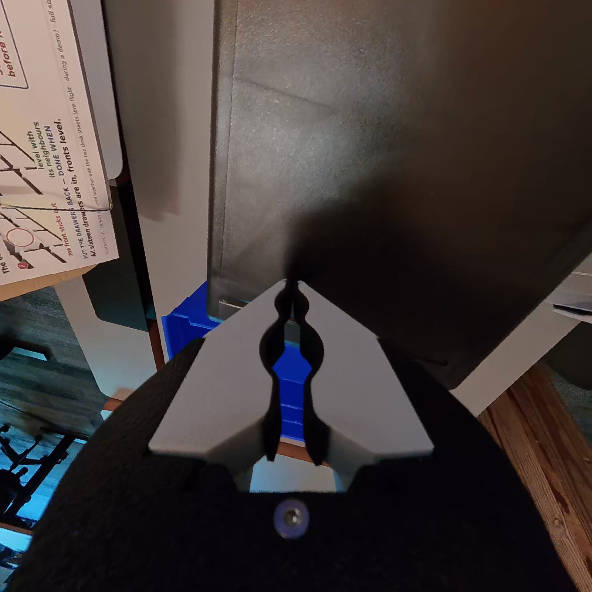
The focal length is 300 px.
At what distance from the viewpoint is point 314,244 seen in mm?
138

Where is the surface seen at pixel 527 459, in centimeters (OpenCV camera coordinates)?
(60.3, 43.0, 75.6)

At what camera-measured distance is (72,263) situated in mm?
281

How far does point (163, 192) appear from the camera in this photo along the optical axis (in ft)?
1.214

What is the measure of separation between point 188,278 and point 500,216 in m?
0.404

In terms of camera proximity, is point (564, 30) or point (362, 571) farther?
point (564, 30)

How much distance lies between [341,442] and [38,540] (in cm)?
5.8

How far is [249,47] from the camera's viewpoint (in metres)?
0.102

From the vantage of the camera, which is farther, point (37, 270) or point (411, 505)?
point (37, 270)

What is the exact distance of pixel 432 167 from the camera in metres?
0.112

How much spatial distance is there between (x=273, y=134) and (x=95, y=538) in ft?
0.407

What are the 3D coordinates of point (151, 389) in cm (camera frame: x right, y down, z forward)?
(-3.8, 2.5, 7.7)

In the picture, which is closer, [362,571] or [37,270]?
[362,571]

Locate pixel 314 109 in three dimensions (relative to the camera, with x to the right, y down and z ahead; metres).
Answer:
(0.006, -0.065, 0.109)

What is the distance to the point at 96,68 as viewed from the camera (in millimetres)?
303

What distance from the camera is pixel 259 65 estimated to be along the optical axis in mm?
105

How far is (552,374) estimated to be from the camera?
1.282 m

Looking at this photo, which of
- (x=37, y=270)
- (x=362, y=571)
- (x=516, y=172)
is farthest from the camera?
(x=37, y=270)

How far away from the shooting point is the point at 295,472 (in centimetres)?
71.6

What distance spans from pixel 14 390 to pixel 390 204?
329.9 centimetres

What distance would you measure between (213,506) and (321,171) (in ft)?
0.369

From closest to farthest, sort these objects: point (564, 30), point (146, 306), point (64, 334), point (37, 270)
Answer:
point (564, 30) < point (37, 270) < point (146, 306) < point (64, 334)

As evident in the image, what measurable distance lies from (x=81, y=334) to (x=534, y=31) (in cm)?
69.7
